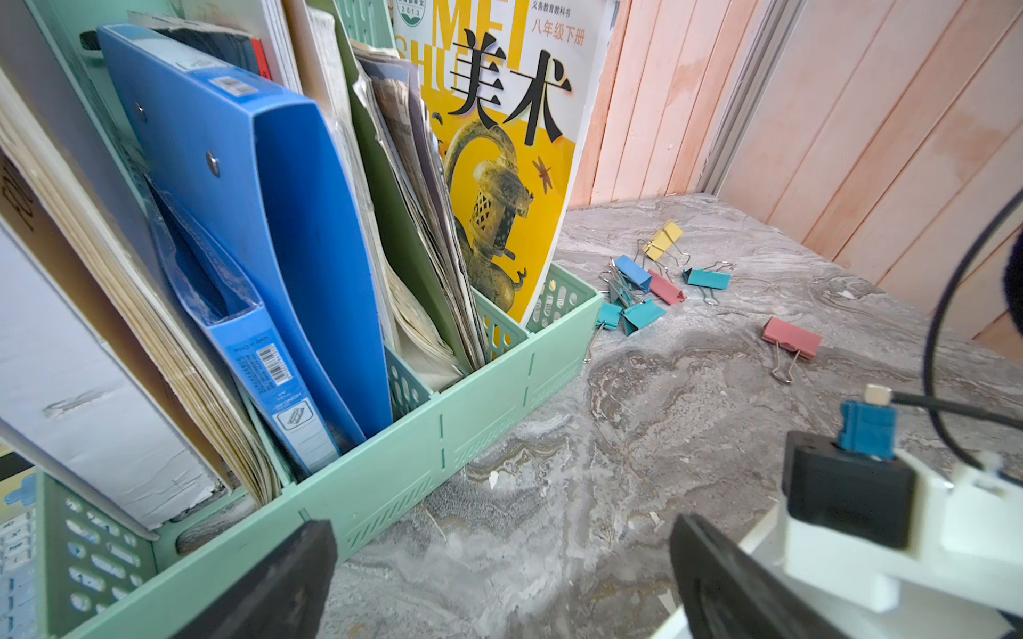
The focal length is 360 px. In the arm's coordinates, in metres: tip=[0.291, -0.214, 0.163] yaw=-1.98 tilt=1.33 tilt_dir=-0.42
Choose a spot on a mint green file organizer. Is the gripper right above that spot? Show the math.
Mint green file organizer: at (443, 422)
Going straight down, the gripper lands: below the picture
Gap right in the picture ≈ -0.030 m
Gap up in the picture ≈ 0.089 m
Picture right, in the arm's axes = (cos(yaw), sin(yaw)) = (cos(-1.98), sin(-1.98)) = (-0.398, -0.917)
Picture up, in the arm's axes = (-sin(yaw), cos(yaw)) = (0.917, -0.398)
Move = gap right × picture right + gap up × picture up = -0.030 × (-0.398, -0.917) + 0.089 × (0.917, -0.398) = (0.094, -0.008) m
Goal = tip + move = (0.291, -0.214) + (0.094, -0.008) = (0.385, -0.222) m
Length of the move = √(0.094² + (-0.008)²) = 0.094 m
Lined up (within 0.02 m)? 0.094 ≥ 0.02, so no
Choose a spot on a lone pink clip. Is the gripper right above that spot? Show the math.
Lone pink clip: at (789, 339)
Going straight down, the gripper lands: below the picture
Gap right in the picture ≈ 0.324 m
Gap up in the picture ≈ 0.250 m
Picture right, in the arm's axes = (cos(yaw), sin(yaw)) = (cos(-1.98), sin(-1.98)) = (-0.398, -0.917)
Picture up, in the arm's axes = (-sin(yaw), cos(yaw)) = (0.917, -0.398)
Move = gap right × picture right + gap up × picture up = 0.324 × (-0.398, -0.917) + 0.250 × (0.917, -0.398) = (0.100, -0.397) m
Goal = tip + move = (0.291, -0.214) + (0.100, -0.397) = (0.391, -0.611) m
Length of the move = √(0.100² + (-0.397)²) = 0.409 m
Lined up (within 0.02 m)? 0.409 ≥ 0.02, so no
